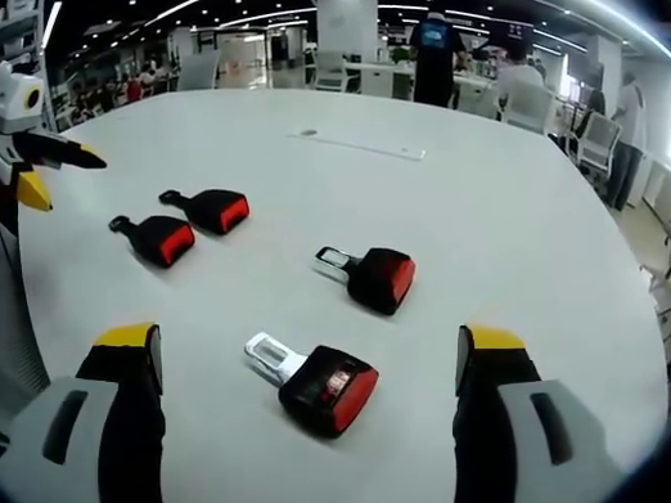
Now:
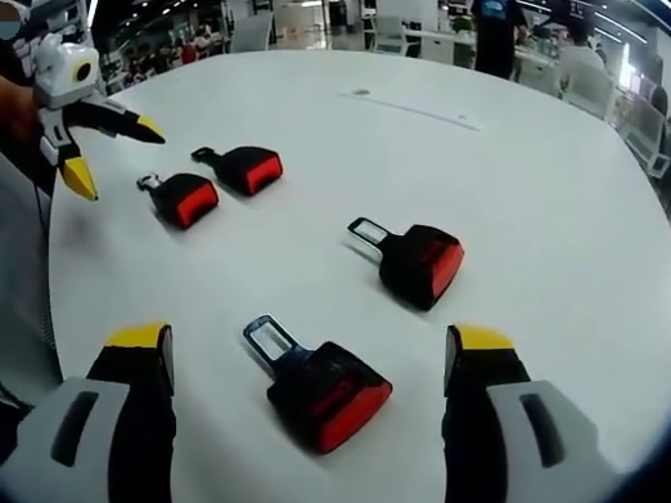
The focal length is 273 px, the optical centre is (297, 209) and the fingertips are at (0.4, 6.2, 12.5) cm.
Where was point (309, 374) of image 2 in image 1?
[309, 372]
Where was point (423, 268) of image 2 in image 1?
[384, 282]
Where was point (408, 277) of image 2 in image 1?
[372, 290]
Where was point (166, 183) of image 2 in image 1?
[141, 225]
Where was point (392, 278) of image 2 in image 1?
[359, 293]
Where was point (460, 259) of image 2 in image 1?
[413, 271]
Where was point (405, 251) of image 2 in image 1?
[367, 270]
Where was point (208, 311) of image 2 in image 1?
[206, 337]
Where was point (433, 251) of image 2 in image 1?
[390, 267]
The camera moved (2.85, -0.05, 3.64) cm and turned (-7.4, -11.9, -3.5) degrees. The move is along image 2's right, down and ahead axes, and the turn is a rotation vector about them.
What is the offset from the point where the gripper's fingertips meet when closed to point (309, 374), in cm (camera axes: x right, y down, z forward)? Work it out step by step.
Same point in image 1: (309, 372)
Lens distortion: large, but it mostly cancels out here
With the camera's turn undone = (309, 372) rotated by (7.4, 11.9, 3.5) degrees = (356, 333)
Disparity in x = 356 - 309 = 47 px
Pixels from centre = 356 - 297 = 59 px
Depth = (focal length * move right - pixels from centre * move ahead) / disparity = (273 * 2.85 - 59 * 3.64) / 47 = (778.05 - 214.76) / 47 = 563.29 / 47 = 12.0 cm
Right of the camera ~ 0.6 cm
Down from the camera ~ 8.4 cm
From the fingertips = (right, down, depth) - fingertips = (0.6, 8.4, 12.0) - (0.4, 6.2, 12.5) = (0.2, 2.2, -0.5) cm
Between the fingers? no
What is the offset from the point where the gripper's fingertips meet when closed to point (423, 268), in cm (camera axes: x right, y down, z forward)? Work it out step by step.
Same point in image 1: (384, 282)
Lens distortion: too large to triangulate
Depth by eye ~ 15.7 cm
Right of the camera ~ 8.0 cm
Down from the camera ~ 3.7 cm
From the fingertips = (right, down, depth) - fingertips = (8.0, 3.7, 15.7) - (0.4, 6.2, 12.5) = (7.6, -2.5, 3.2) cm
Between the fingers? no
